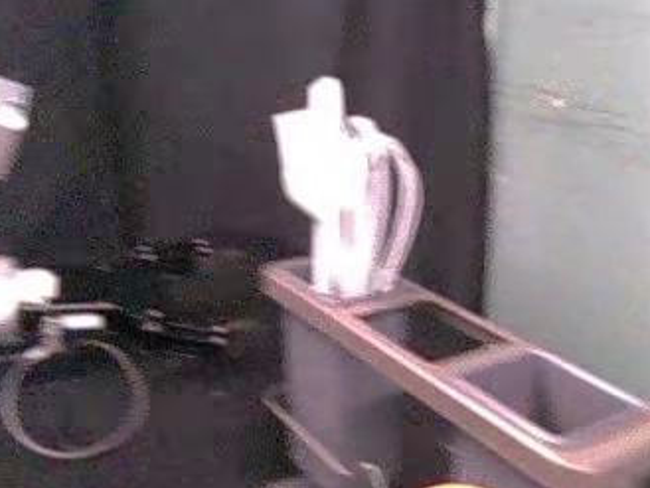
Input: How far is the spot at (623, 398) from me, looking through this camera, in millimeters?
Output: around 294 millimeters
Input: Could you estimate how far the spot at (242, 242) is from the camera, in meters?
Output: around 1.028 meters
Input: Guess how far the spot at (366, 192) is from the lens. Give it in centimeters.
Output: around 40.4 centimeters
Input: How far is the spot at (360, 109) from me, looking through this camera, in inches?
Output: around 40.9 inches
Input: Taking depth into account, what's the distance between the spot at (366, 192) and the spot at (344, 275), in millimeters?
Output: around 46 millimeters
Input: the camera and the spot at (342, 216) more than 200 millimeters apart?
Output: yep
